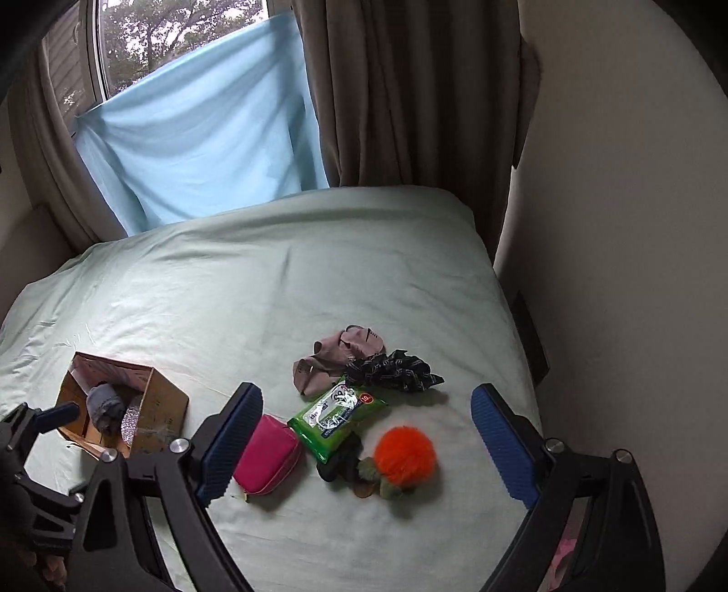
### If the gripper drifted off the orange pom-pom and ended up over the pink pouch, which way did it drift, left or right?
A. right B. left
B

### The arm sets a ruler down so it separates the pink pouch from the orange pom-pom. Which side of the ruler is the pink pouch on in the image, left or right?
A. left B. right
A

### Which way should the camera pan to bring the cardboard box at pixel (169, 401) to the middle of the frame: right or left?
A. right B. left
B

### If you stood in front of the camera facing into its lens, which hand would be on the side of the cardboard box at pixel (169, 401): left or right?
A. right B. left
A

